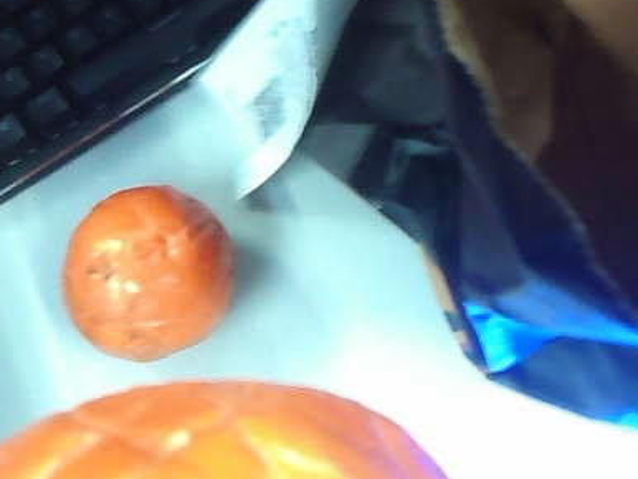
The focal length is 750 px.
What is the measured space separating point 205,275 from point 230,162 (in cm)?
9.6

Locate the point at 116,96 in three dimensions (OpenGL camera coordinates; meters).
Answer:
(-0.103, 0.072, -0.380)

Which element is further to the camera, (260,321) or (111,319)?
(260,321)

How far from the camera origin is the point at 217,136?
40.0 cm

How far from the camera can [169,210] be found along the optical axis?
31.8 centimetres

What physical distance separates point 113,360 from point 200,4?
0.606ft

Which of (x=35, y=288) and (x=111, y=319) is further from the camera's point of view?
(x=35, y=288)

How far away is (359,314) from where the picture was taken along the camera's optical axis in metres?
0.38

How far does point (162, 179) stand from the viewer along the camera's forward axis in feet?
1.29

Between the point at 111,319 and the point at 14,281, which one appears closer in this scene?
the point at 111,319

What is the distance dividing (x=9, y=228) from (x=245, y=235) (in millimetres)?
121

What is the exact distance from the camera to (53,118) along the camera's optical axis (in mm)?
365

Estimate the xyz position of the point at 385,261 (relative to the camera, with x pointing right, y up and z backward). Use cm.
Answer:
(3.4, -1.2, -38.5)

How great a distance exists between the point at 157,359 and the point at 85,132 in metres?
0.12

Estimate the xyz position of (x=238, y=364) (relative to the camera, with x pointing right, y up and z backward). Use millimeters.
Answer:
(-40, -62, -367)

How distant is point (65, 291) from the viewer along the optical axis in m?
0.32

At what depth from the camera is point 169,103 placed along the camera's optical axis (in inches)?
15.92

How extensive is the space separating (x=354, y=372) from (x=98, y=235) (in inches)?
5.58

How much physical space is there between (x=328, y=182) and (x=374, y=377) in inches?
4.10

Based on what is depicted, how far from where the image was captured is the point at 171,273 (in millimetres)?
310

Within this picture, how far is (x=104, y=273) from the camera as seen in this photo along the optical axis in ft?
1.00
